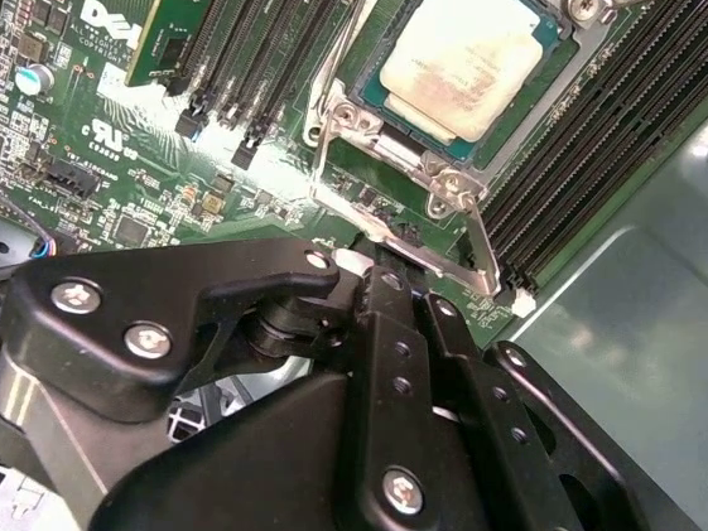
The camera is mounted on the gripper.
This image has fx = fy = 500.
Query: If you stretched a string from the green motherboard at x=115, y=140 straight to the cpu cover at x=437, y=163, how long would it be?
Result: about 11.9 centimeters
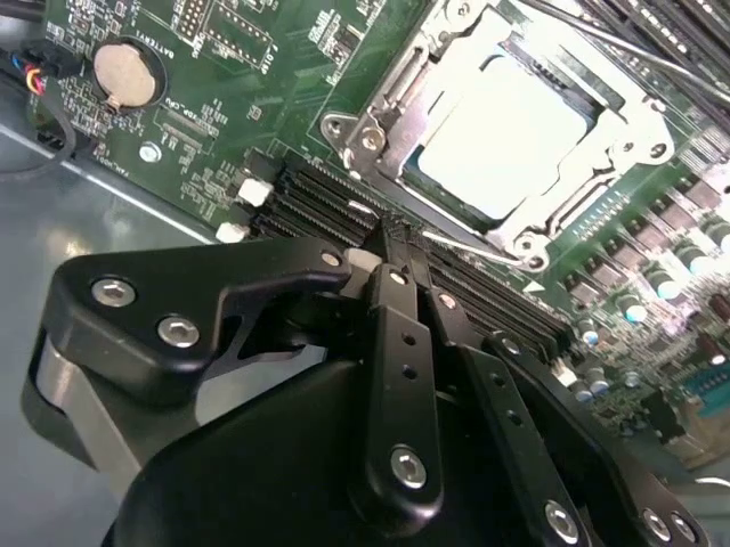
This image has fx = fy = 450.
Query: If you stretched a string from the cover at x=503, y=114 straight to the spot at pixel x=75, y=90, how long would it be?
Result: about 14.5 centimeters
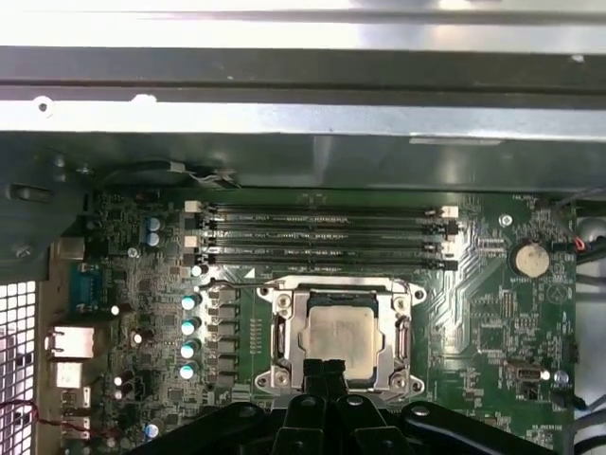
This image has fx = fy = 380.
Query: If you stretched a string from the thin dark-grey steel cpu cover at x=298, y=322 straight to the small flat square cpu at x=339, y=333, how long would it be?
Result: about 2.5 centimeters
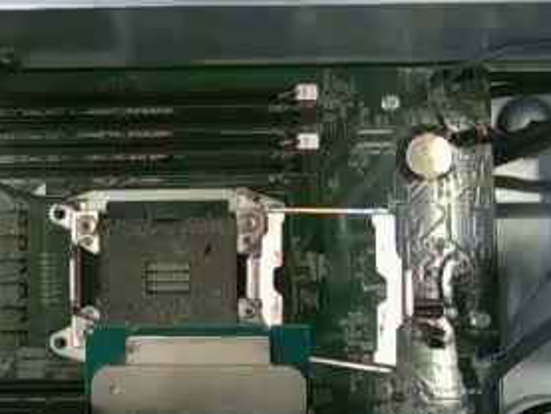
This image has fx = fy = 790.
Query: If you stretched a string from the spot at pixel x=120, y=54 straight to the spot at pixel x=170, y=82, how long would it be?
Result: about 3.2 centimeters
